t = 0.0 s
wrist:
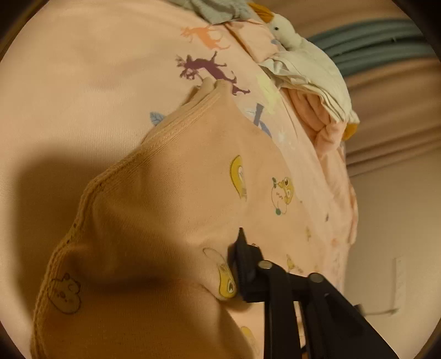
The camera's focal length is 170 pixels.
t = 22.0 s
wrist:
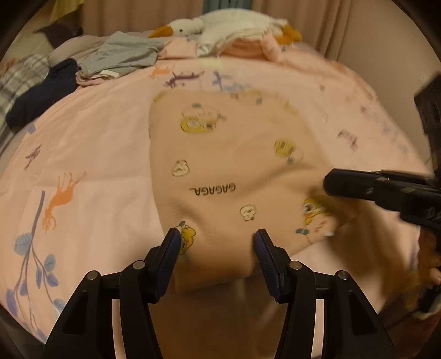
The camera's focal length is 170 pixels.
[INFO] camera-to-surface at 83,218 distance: 11.9 centimetres
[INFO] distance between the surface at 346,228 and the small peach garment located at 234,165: 12.6 centimetres
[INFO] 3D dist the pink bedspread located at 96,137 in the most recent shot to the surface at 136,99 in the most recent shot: 11.3 centimetres
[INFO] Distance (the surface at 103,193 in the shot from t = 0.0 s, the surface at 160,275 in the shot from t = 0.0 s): 4.7 centimetres
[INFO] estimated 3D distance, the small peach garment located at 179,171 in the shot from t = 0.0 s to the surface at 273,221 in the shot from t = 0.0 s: 10.8 centimetres
